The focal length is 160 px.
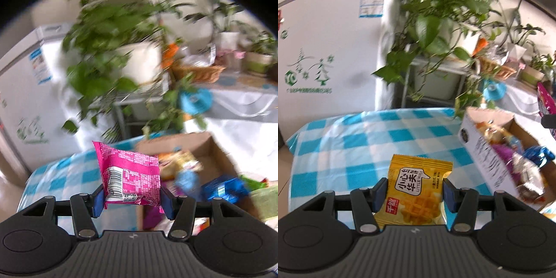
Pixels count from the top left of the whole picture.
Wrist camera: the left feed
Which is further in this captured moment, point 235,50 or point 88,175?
point 235,50

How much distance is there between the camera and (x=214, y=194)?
0.225 meters

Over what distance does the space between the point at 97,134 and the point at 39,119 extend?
249mm

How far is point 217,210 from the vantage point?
69 millimetres

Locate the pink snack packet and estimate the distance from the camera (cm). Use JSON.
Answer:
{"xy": [130, 175], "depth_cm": 13.2}

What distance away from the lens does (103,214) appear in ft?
1.029

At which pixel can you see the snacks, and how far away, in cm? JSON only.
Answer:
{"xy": [222, 189], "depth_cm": 22.5}

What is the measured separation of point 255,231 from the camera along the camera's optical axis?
45mm

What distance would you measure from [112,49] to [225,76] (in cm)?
46.1

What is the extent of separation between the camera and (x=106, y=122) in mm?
720

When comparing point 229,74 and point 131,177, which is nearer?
point 131,177

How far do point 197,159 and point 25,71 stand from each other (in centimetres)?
59.5

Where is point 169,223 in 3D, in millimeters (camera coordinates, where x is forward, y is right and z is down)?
(208, 46, 123)

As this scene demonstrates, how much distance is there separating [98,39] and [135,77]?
6.12 inches

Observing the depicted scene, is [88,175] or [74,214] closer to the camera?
[74,214]

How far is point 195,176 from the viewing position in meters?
0.296

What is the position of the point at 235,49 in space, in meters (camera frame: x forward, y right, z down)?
(0.518, 0.422, -0.391)

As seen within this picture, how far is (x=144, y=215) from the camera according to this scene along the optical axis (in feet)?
0.815

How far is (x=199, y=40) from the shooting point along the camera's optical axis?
2.035 feet
